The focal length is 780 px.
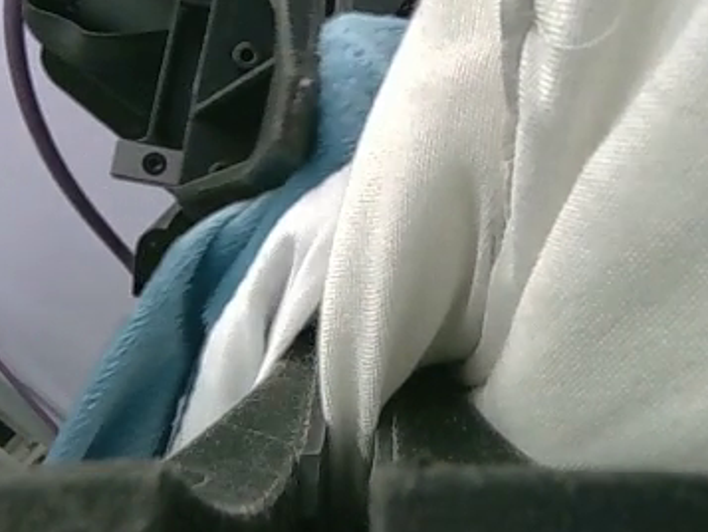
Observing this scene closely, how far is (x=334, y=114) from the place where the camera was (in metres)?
0.123

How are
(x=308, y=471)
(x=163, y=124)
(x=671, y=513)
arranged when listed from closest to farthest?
(x=671, y=513) < (x=308, y=471) < (x=163, y=124)

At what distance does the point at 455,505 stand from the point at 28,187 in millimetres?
846

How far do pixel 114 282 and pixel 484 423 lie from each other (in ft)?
2.585

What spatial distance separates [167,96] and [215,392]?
0.109 meters

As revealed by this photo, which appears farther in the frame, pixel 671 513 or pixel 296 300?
pixel 296 300

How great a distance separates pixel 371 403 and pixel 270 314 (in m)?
0.033

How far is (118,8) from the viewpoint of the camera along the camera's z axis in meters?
0.264

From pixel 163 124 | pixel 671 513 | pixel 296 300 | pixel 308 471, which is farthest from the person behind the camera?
pixel 163 124

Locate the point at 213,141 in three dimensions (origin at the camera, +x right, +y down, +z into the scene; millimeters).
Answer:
(-34, -30, 188)

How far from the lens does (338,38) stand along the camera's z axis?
12.5 cm

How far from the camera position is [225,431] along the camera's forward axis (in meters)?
0.088

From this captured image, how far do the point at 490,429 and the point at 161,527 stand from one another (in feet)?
0.183

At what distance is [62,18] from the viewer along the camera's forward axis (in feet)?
0.876

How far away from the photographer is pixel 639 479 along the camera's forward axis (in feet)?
0.106

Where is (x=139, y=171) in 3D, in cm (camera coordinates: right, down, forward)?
(-5.4, -2.4, 19.9)

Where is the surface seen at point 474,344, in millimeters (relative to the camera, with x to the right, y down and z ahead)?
(16, 11, 105)

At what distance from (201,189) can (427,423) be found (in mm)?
99

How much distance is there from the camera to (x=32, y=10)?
0.272 meters

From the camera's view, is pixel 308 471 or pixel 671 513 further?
pixel 308 471

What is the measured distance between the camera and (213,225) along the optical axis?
0.474ft

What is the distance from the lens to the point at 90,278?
0.831m
